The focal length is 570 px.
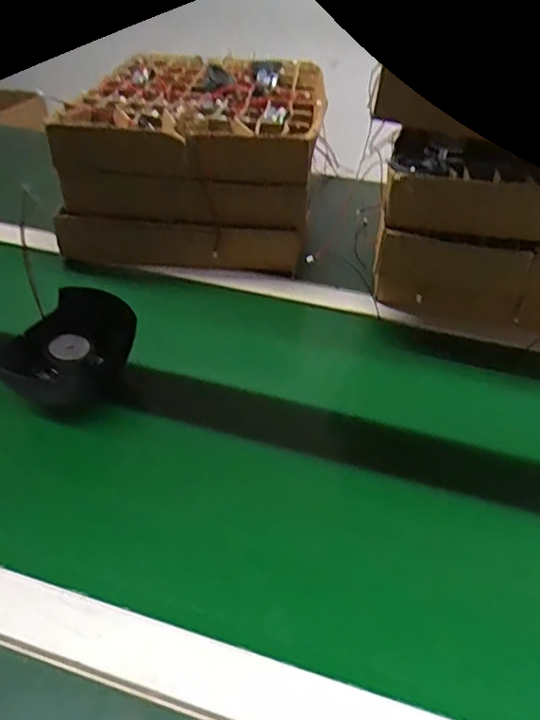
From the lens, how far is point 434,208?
558mm

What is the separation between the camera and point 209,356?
641 millimetres

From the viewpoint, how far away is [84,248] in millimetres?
793

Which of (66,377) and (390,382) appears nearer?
(66,377)

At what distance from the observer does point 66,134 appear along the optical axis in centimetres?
66.7

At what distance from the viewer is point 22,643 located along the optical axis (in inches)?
14.07

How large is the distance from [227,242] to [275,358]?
0.559ft

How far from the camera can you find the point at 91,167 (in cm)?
72.3

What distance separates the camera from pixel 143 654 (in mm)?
354

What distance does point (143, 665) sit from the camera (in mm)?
348

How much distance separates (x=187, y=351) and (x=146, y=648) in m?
0.319

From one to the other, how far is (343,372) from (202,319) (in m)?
0.233

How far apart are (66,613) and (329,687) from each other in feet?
0.575

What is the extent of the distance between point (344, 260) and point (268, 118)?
210mm

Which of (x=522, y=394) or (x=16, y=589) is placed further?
(x=522, y=394)

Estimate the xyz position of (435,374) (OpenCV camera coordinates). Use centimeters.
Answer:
(22.8, 2.0, 79.1)

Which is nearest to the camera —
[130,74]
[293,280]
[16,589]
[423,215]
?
[16,589]

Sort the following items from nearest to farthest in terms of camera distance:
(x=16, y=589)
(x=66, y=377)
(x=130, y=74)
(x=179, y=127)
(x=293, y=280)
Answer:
1. (x=16, y=589)
2. (x=66, y=377)
3. (x=179, y=127)
4. (x=293, y=280)
5. (x=130, y=74)

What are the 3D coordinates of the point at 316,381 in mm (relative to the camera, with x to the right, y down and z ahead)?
(61, 28, 749)

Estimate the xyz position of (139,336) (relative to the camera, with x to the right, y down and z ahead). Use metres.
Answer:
(-0.126, -0.022, 0.553)

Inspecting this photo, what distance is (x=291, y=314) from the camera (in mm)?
698

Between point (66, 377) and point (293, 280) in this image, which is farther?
point (293, 280)

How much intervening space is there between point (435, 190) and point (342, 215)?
0.266 m
